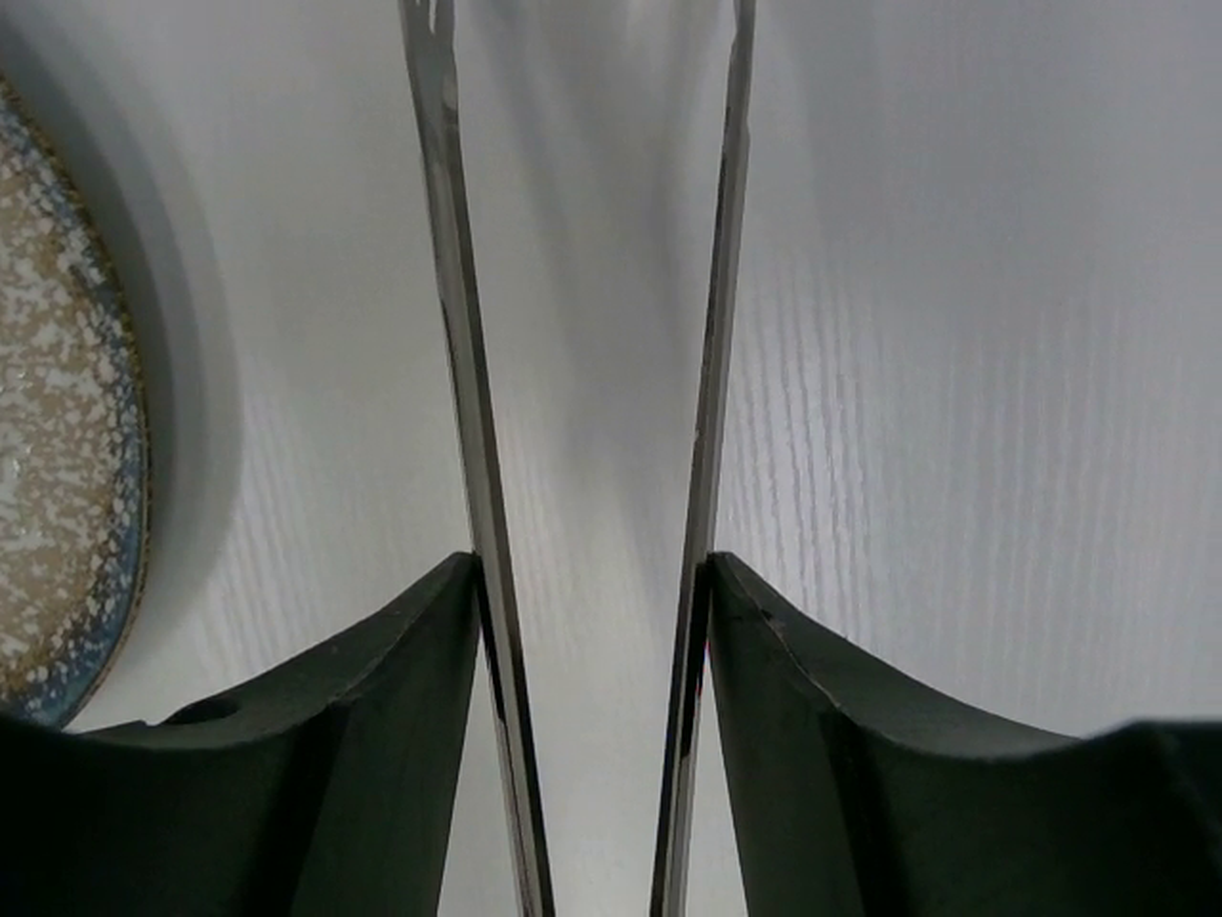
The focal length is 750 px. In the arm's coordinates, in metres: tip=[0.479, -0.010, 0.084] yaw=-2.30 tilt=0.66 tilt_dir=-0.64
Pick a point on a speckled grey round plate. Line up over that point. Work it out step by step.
Speckled grey round plate: at (73, 438)
Going straight down, the gripper lands at: (609, 488)
Gap right in the picture ≈ -0.149 m
Gap up in the picture ≈ 0.013 m
Picture right, in the arm's axes = (cos(yaw), sin(yaw)) = (cos(-2.30), sin(-2.30)) = (-0.666, -0.746)
Picture up, in the arm's axes = (-sin(yaw), cos(yaw)) = (0.746, -0.666)
Move = gap right × picture right + gap up × picture up = -0.149 × (-0.666, -0.746) + 0.013 × (0.746, -0.666) = (0.109, 0.102) m
Goal = tip + move = (0.479, -0.010) + (0.109, 0.102) = (0.588, 0.092) m
Distance to move = √(0.109² + 0.102²) = 0.149 m
Lined up before moving (within 0.02 m)? 0.149 ≥ 0.02, so no
